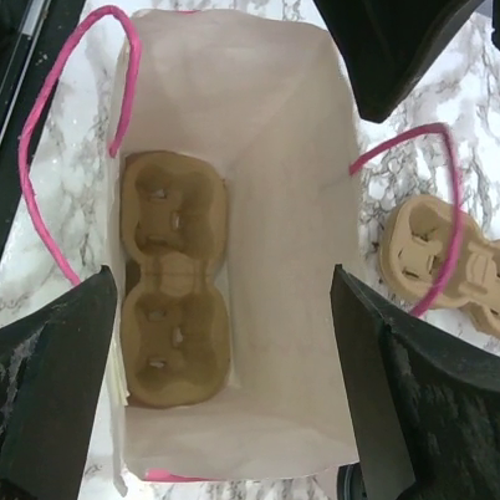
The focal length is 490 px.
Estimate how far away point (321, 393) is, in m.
0.282
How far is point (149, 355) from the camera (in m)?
0.443
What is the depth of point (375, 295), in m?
0.123
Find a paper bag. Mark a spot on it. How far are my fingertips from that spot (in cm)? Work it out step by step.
Where the fingertips would meet: pixel (222, 286), depth ~ 14.9 cm
Paper bag: pixel (243, 93), depth ~ 32.3 cm
Ahead = object depth - fingertip depth = 32.3 - 14.9 = 17.4 cm
Right of the fingertips ~ 0.7 cm
Down from the fingertips ~ -10.4 cm
Distance = sqrt(ahead**2 + right**2 + down**2) = sqrt(17.4**2 + 0.7**2 + (-10.4)**2) = 20.3 cm
